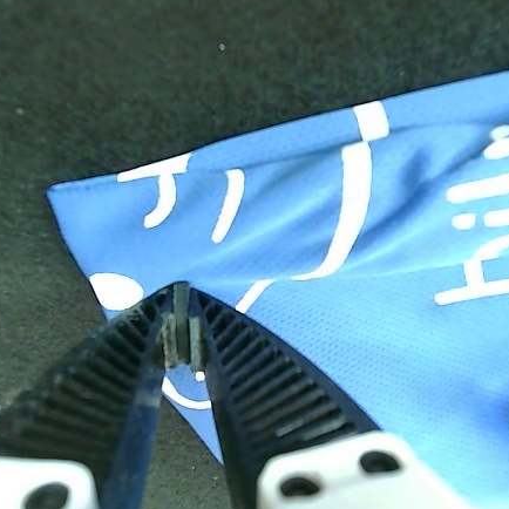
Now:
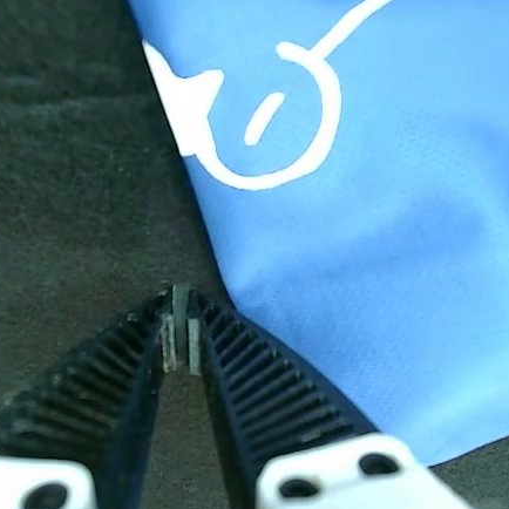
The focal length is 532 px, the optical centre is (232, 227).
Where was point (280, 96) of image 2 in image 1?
hidden
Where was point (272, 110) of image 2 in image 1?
hidden
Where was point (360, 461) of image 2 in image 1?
on the gripper
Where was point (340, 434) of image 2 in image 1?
on the gripper
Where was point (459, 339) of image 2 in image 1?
out of view
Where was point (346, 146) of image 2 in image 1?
hidden
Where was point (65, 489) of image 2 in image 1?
on the gripper
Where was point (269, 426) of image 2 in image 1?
on the gripper
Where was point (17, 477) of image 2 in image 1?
on the gripper
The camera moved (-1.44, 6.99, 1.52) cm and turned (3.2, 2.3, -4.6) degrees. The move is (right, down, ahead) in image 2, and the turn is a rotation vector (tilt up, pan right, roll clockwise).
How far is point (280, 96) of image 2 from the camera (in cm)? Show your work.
Match in image 1: hidden, so can't triangulate
Depth by eye ≈ 10.8 cm
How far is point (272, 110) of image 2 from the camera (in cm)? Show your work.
Match in image 1: hidden, so can't triangulate
Depth by eye ≈ 11.0 cm
